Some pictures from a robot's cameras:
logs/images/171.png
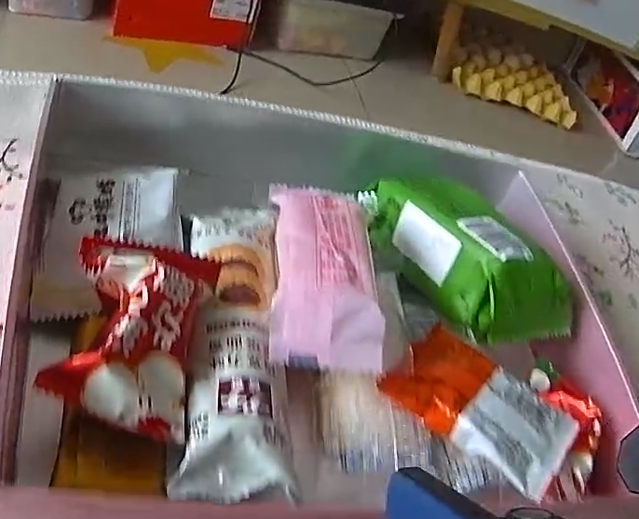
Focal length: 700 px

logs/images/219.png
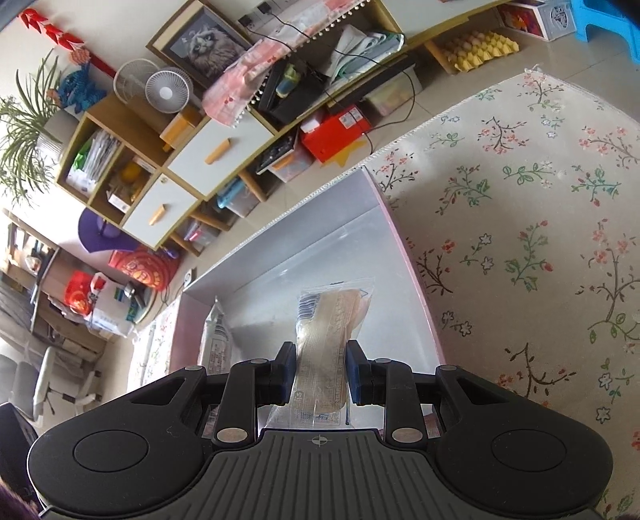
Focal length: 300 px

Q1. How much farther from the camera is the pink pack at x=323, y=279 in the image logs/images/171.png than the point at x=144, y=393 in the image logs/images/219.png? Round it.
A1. 17 centimeters.

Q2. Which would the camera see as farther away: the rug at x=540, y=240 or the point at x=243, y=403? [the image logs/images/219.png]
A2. The rug at x=540, y=240.

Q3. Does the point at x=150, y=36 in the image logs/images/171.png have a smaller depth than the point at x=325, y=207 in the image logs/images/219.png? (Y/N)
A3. N.

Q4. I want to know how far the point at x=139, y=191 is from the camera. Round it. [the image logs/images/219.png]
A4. 103 centimeters.

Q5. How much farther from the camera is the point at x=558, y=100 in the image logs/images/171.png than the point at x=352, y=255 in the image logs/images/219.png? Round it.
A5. 108 centimeters.

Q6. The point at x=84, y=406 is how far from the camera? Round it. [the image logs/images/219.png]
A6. 154 centimeters.

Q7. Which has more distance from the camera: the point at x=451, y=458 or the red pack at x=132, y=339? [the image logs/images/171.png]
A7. The point at x=451, y=458.

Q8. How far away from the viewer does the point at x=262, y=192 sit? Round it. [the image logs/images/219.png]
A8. 112 centimeters.

